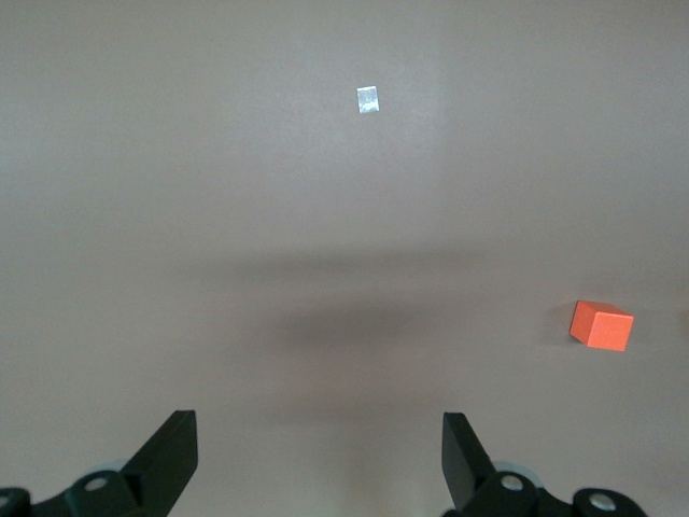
Query: Measure pixel (177, 443) to pixel (312, 164), straight line. (Unit: cm) A rough figure will do.
Result: 44 cm
Query: Measure pixel (554, 101) to pixel (118, 321), straight line. (Unit: cm) A rough figure will do.
Result: 65 cm
Query: Measure pixel (422, 493) to pixel (60, 130), straight line. (Unit: cm) A rough figure will do.
Result: 72 cm
Query: Give me the depth of pixel (60, 130). (Unit: cm) A rough figure will do.
Result: 53 cm
